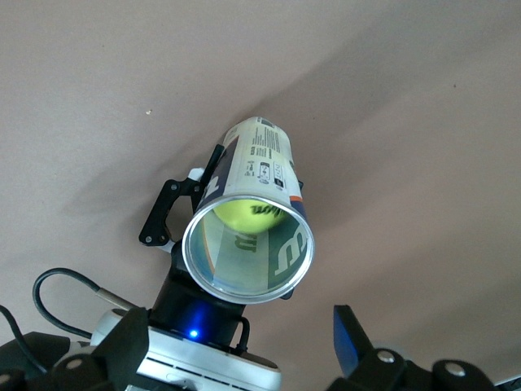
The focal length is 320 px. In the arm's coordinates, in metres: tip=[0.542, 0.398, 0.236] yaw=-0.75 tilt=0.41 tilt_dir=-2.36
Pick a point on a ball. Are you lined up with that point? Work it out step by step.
Ball: pixel (256, 211)
Where the gripper would land: (248, 217)
Gap right in the picture: about 0.006 m
Gap up in the picture: about 0.005 m
Picture right, in the arm's axes = (cos(yaw), sin(yaw)) = (cos(-0.75), sin(-0.75)) = (0.732, -0.682)
Picture up, in the arm's axes = (-sin(yaw), cos(yaw)) = (0.682, 0.732)
Move = gap right * picture right + gap up * picture up = 0.006 * (0.732, -0.682) + 0.005 * (0.682, 0.732) = (0.008, 0.000) m
Target = tip + move = (0.542, 0.398) + (0.008, 0.000) = (0.550, 0.398) m
Distance to move = sqrt(0.008^2 + 0.000^2) = 0.008 m
Lined up (within 0.02 m)? 0.008 < 0.02, so yes
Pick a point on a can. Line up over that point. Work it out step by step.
Can: pixel (242, 266)
Where the gripper would land: (248, 217)
Gap right in the picture: about -0.003 m
Gap up in the picture: about -0.023 m
Picture right, in the arm's axes = (cos(yaw), sin(yaw)) = (cos(-0.75), sin(-0.75)) = (0.732, -0.682)
Picture up, in the arm's axes = (-sin(yaw), cos(yaw)) = (0.682, 0.732)
Move = gap right * picture right + gap up * picture up = -0.003 * (0.732, -0.682) + (-0.023) * (0.682, 0.732) = (-0.018, -0.015) m
Target = tip + move = (0.542, 0.398) + (-0.018, -0.015) = (0.524, 0.383) m
Distance to move = sqrt((-0.018)^2 + (-0.015)^2) = 0.023 m
Already lined up (within 0.02 m)? 0.023 >= 0.02, so no
